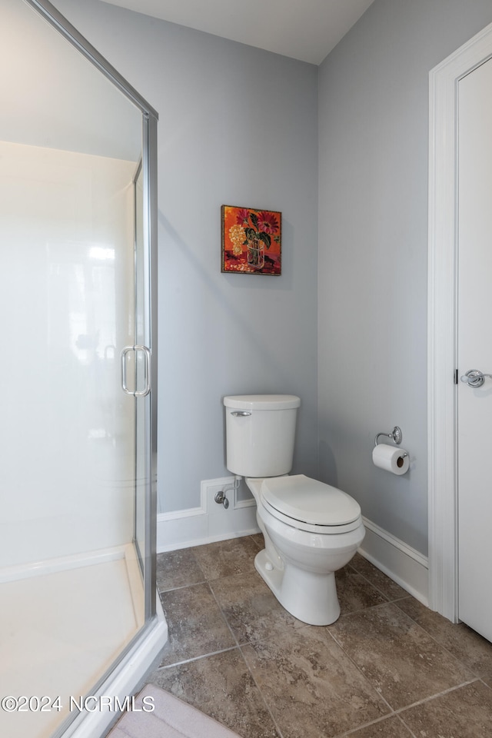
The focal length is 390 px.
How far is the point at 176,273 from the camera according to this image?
1.98 meters

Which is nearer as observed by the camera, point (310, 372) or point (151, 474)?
point (151, 474)

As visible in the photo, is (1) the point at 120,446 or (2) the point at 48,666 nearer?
(2) the point at 48,666

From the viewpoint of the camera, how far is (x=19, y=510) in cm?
145

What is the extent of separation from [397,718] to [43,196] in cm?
200

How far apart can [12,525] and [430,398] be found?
1.64 m

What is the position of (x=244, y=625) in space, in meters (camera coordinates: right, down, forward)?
(0.00, 0.96, 1.45)

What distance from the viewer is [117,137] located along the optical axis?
4.75 feet

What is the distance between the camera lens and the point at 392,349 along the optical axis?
5.73 ft

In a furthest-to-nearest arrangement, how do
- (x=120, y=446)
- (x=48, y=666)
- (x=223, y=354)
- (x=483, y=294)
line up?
(x=223, y=354), (x=120, y=446), (x=483, y=294), (x=48, y=666)

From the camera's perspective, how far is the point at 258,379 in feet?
7.12

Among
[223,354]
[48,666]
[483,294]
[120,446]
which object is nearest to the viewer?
[48,666]

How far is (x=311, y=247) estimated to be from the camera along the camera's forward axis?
2.28 metres

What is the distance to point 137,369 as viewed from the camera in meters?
1.49

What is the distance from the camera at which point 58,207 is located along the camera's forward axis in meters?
1.43

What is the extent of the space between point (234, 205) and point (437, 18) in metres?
1.09

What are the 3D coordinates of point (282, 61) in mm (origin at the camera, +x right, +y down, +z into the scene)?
(203, -1706, 2164)

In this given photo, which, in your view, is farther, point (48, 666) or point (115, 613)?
point (115, 613)

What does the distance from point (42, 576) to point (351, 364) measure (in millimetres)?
1621

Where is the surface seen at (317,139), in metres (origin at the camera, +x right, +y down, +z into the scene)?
(0.42, -1.34, 2.27)

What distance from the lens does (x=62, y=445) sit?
1505 millimetres

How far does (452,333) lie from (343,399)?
0.76 meters

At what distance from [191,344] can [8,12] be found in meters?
1.33
